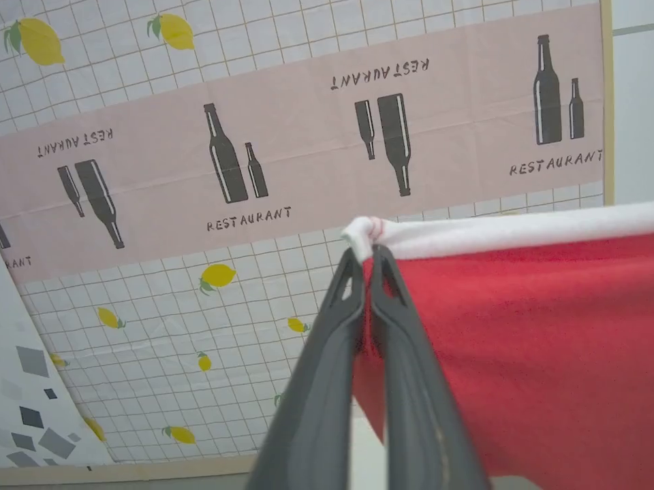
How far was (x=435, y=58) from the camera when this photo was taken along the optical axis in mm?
503

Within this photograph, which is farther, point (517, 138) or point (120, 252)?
point (120, 252)

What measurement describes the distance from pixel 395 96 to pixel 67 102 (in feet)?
1.815

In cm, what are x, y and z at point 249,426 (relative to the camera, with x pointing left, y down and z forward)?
(17.0, 40.2, 76.9)

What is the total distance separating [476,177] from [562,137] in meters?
0.152

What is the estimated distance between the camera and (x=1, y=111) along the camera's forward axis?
60.1 centimetres

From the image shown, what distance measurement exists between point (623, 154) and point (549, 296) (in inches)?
31.26

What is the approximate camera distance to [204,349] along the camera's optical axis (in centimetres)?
71.5

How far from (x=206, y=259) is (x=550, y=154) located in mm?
636

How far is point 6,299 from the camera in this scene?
72.2cm

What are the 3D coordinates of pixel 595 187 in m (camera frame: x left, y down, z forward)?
(-0.458, -0.098, 0.529)

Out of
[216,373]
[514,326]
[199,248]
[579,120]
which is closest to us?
[514,326]

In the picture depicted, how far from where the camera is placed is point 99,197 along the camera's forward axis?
2.067ft

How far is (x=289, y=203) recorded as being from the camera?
0.598 m

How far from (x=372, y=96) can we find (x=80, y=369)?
825 millimetres

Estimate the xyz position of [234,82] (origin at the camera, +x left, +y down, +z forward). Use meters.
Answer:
(0.150, -0.265, 0.546)

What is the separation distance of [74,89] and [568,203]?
2.828 feet

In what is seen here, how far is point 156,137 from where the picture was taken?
58.6cm

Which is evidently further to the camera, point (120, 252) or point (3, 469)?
point (3, 469)

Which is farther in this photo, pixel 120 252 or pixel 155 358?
pixel 155 358

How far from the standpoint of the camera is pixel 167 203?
620 mm

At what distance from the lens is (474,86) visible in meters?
0.508

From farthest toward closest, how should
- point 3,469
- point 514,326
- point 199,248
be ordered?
point 3,469 → point 199,248 → point 514,326
